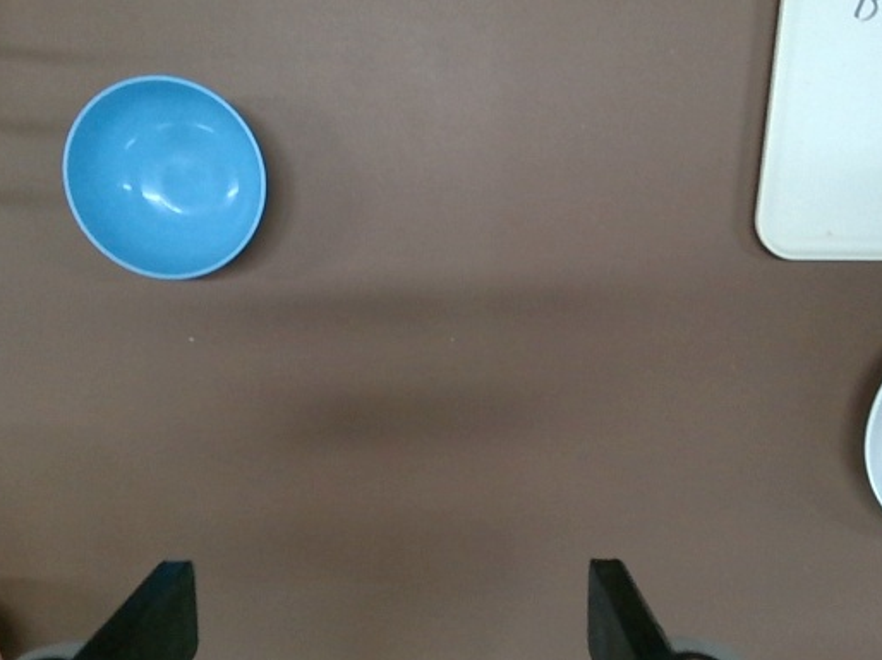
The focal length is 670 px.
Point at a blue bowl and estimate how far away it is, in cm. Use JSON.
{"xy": [165, 177], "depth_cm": 48.3}
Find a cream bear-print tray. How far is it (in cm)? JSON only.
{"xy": [870, 148], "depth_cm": 50.8}
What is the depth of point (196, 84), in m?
0.477
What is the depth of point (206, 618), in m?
0.581
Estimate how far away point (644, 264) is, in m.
0.523
